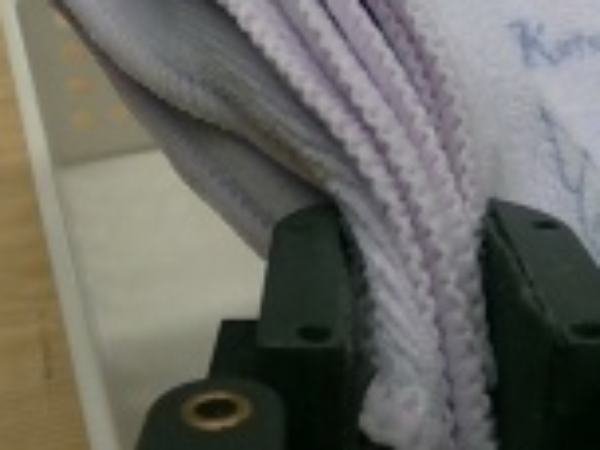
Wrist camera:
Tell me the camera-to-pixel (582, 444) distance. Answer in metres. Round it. 0.08
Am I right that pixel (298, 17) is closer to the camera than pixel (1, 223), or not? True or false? True.
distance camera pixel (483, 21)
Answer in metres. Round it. 0.13
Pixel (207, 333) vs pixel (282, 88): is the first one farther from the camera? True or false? True.
